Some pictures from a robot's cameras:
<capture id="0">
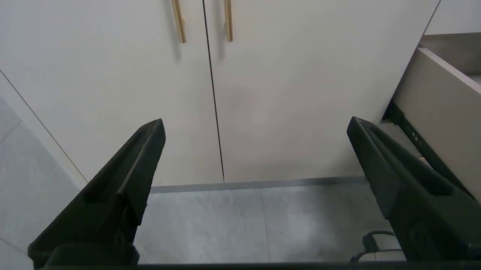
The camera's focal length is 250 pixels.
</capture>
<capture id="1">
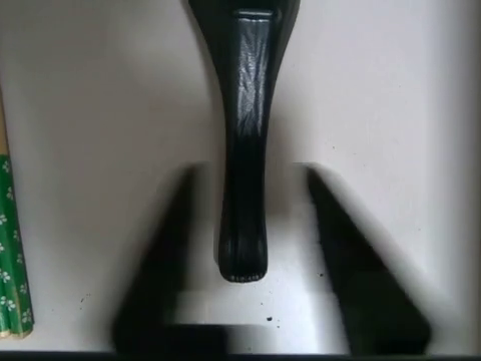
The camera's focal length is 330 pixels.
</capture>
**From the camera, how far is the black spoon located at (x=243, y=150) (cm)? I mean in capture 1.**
12.5

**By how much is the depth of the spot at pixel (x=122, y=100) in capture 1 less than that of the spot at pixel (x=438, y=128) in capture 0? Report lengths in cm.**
31.6

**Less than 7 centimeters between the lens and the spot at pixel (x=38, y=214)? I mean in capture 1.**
no

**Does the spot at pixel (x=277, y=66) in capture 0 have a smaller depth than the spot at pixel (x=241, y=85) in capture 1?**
no

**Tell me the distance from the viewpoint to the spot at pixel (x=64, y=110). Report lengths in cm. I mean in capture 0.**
51.2

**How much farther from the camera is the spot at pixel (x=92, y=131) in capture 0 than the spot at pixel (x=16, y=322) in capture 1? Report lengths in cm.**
42.8

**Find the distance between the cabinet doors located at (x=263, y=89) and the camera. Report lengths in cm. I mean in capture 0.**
50.8

